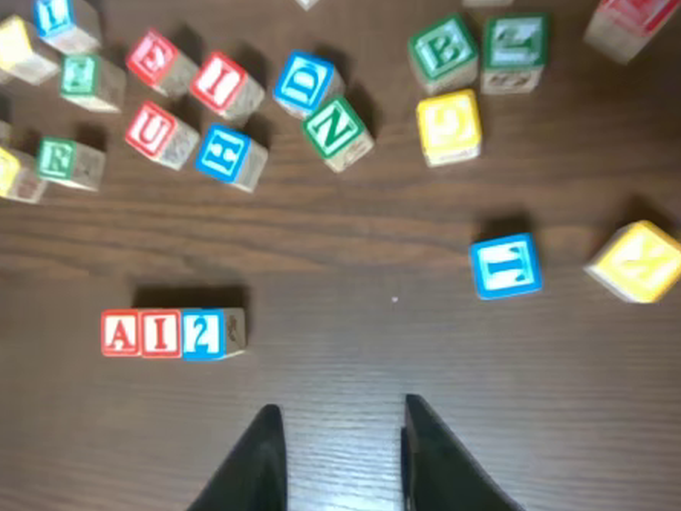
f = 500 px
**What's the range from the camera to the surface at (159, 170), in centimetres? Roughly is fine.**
Around 35 centimetres

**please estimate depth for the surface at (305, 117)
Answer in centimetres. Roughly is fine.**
Around 30 centimetres

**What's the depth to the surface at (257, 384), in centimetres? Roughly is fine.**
Around 32 centimetres

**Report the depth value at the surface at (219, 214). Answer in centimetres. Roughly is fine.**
Around 34 centimetres

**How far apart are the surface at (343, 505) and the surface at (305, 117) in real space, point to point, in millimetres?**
Around 240 millimetres

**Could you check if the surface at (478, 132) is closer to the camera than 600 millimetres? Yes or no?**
Yes

